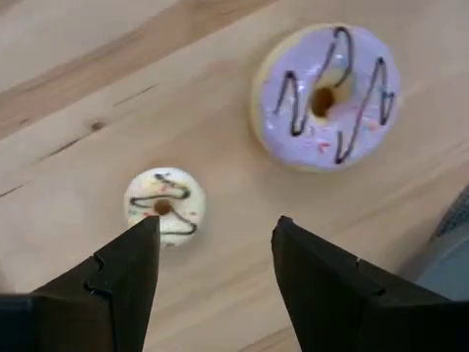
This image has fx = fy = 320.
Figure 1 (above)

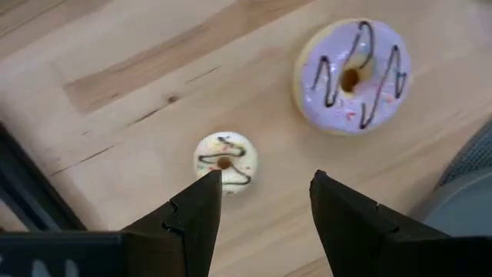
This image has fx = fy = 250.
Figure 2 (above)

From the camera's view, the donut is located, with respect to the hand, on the right.
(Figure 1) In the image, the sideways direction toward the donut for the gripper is right.
